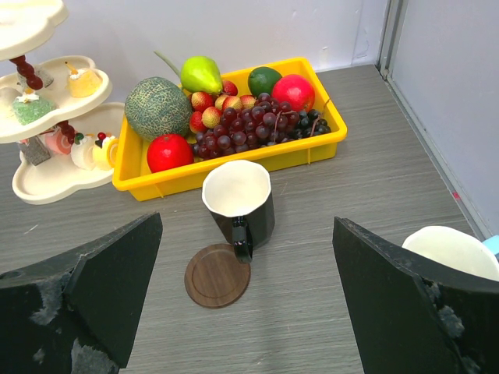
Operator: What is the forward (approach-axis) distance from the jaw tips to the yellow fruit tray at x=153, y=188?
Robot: 0.227 m
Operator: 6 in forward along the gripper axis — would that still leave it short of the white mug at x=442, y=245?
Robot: no
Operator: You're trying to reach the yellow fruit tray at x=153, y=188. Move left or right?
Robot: left
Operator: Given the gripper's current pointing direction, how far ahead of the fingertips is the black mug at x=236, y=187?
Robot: 0.165 m
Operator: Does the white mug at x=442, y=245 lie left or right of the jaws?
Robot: right
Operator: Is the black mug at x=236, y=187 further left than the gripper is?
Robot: yes
